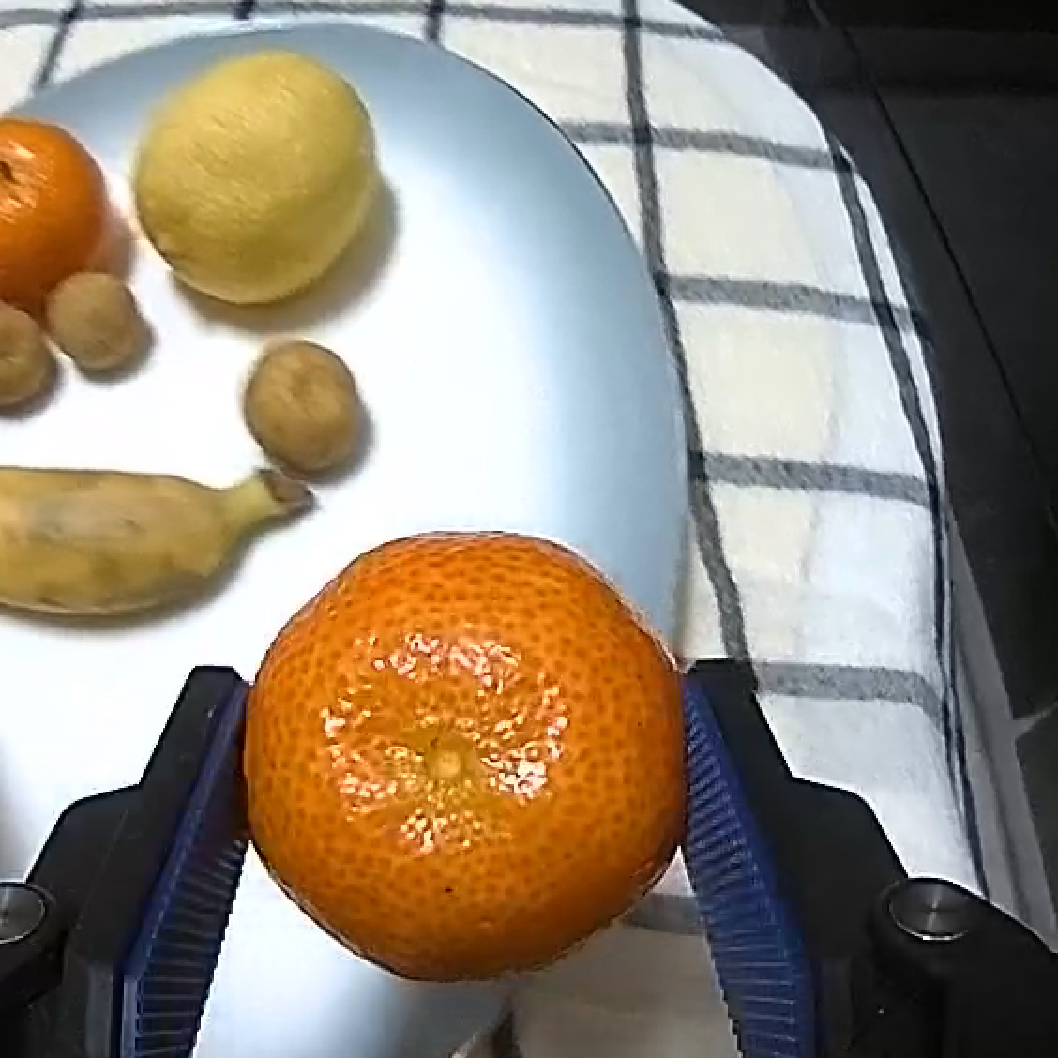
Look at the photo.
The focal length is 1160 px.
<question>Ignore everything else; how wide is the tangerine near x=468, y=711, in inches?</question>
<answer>1.6</answer>
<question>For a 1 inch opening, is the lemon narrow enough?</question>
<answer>nope</answer>
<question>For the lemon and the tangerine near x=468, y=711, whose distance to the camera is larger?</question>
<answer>lemon</answer>
